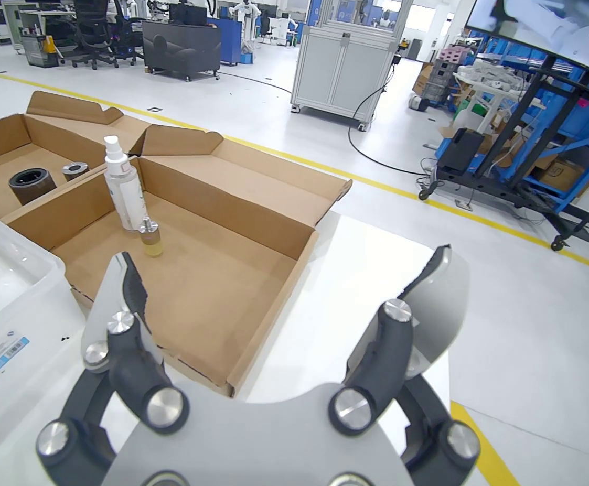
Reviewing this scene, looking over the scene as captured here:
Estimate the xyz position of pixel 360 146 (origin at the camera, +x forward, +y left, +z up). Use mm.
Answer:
(2484, -645, 952)

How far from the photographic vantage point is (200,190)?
38.4cm

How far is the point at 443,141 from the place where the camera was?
2.494m

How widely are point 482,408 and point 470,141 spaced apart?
1.834 m

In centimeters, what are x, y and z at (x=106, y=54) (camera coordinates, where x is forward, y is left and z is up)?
(328.8, 282.9, 285.3)

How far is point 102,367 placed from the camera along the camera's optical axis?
0.071m

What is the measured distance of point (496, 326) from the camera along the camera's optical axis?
120.0cm

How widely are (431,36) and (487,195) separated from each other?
467.4 centimetres

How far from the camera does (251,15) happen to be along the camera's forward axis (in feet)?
17.492

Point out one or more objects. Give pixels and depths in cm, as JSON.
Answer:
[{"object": "small brass-and-steel fitting", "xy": [151, 239], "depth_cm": 32.1}, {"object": "white spray bottle", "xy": [122, 190], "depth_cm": 31.1}, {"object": "black sleeve", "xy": [31, 184], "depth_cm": 29.5}, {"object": "small metal cylinder", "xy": [75, 170], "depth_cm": 35.8}]

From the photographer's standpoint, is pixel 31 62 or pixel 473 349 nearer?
pixel 473 349

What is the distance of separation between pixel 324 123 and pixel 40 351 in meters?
3.066

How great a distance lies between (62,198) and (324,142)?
7.692 ft

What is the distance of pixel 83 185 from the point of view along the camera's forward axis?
0.321 meters

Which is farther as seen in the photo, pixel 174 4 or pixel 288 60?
pixel 288 60

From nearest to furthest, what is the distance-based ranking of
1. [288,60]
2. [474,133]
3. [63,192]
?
[63,192], [474,133], [288,60]

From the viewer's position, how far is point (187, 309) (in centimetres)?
29.6

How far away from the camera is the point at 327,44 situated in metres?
2.459
